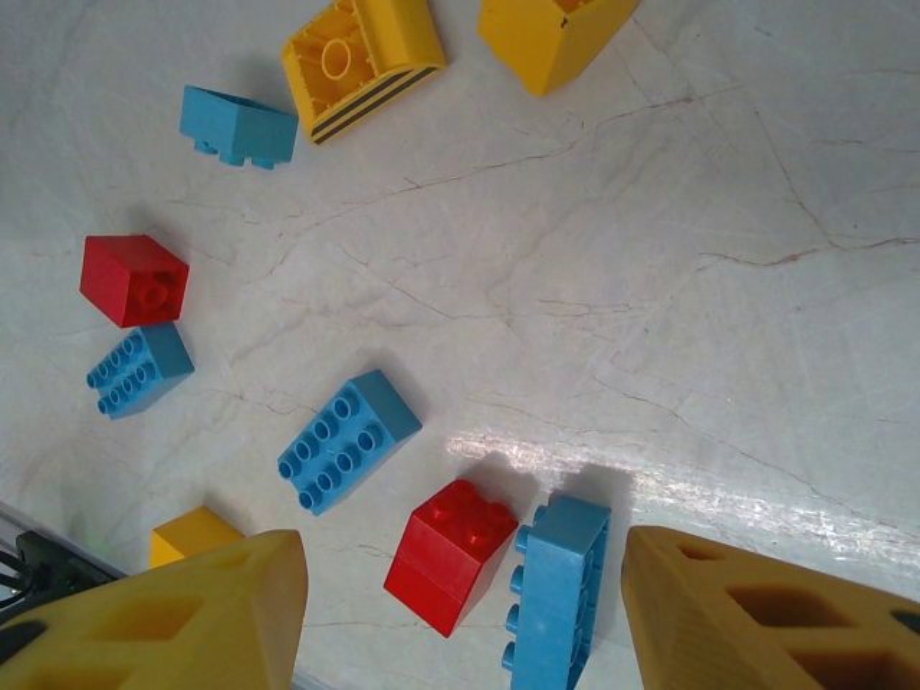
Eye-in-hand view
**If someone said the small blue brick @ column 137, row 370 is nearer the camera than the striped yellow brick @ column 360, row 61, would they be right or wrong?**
Wrong.

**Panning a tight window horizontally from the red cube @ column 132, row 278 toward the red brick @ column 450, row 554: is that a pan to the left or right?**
Right.

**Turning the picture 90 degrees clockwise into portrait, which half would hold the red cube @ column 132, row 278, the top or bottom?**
Top.

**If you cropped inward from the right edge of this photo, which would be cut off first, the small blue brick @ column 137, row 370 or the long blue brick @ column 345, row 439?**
The long blue brick.

